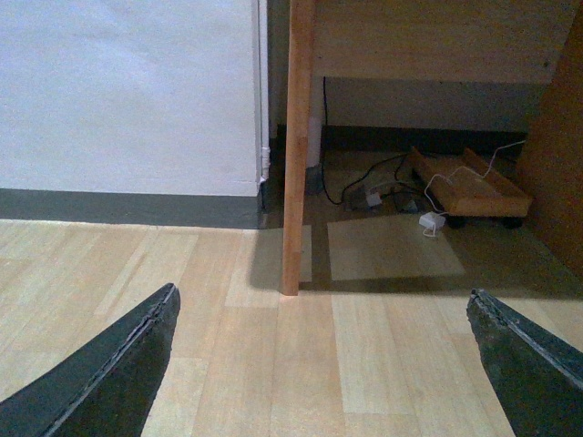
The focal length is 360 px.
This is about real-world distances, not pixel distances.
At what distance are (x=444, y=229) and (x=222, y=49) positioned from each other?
79.7cm

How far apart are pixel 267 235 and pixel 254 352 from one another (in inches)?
15.79

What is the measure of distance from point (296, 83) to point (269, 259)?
0.477 m

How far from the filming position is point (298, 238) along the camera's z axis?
2.419ft

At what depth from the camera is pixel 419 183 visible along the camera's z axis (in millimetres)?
1356

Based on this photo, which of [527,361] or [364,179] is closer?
[527,361]

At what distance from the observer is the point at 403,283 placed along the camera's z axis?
2.941 feet

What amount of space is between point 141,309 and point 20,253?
111.0 centimetres

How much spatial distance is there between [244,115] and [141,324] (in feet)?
2.851

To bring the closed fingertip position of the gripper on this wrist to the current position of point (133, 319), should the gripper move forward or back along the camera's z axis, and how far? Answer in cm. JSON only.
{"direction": "back", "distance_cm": 2.0}

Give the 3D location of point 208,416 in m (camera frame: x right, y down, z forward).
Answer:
(-0.138, 0.321, 0.601)

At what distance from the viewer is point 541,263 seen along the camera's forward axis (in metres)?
0.971

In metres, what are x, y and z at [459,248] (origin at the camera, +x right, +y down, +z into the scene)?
(0.474, 0.071, 1.020)

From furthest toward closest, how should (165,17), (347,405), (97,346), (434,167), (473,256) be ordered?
1. (434,167)
2. (473,256)
3. (165,17)
4. (347,405)
5. (97,346)

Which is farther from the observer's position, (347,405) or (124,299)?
(124,299)

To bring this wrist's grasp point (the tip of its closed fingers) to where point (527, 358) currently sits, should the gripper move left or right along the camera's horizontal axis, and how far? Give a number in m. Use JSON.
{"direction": "right", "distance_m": 0.043}

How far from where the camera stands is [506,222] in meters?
1.123

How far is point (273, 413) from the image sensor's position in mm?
607

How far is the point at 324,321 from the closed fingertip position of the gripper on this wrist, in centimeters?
71.0

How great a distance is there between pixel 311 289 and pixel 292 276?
104 millimetres

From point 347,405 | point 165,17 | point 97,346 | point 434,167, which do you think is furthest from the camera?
point 434,167

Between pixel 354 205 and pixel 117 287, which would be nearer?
pixel 117 287

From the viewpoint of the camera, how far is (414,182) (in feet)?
4.476

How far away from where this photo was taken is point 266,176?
1002mm

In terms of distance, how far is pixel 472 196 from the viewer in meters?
1.117

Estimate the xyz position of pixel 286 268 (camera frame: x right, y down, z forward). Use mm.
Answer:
(-10, 95, 778)

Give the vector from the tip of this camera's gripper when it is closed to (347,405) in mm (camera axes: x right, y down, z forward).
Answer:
(88, 291, 519)
